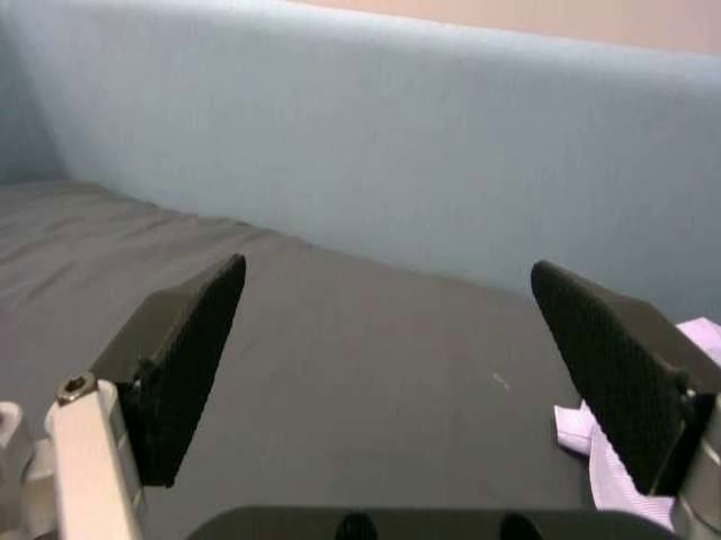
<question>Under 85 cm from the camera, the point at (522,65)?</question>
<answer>yes</answer>
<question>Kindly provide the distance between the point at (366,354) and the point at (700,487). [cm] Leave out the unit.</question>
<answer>45.7</answer>
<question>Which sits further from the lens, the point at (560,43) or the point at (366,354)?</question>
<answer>point at (560,43)</answer>
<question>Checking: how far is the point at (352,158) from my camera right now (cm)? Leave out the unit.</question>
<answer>76.0</answer>
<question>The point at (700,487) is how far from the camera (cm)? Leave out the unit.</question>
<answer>7.5</answer>
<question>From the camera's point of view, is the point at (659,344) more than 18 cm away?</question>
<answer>no</answer>
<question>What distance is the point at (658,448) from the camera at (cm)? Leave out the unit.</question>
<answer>8.0</answer>
